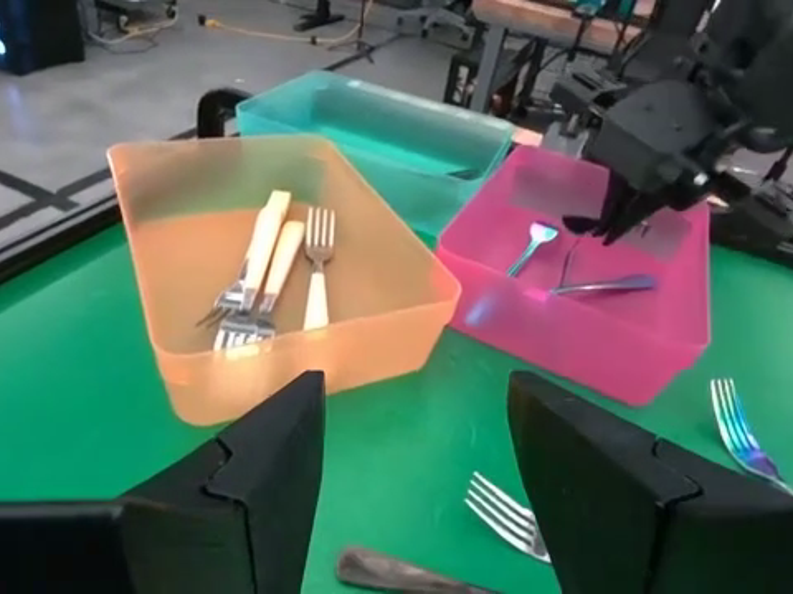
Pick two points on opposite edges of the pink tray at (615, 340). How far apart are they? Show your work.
True size ≈ 18.8 cm
Edge pixels: (450, 225), (707, 319)
Apparent size = √((707 − 450)² + (319 − 225)²) = 274 px
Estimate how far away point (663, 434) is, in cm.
35.6
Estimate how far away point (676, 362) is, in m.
0.325
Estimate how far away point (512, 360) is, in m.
0.392
